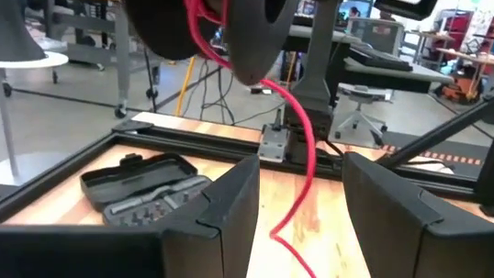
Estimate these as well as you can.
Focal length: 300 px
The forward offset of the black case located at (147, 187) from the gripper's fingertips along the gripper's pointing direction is 285 millimetres.
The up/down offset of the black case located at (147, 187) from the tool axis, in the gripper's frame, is 199 millimetres down.
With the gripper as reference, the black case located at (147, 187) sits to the left.
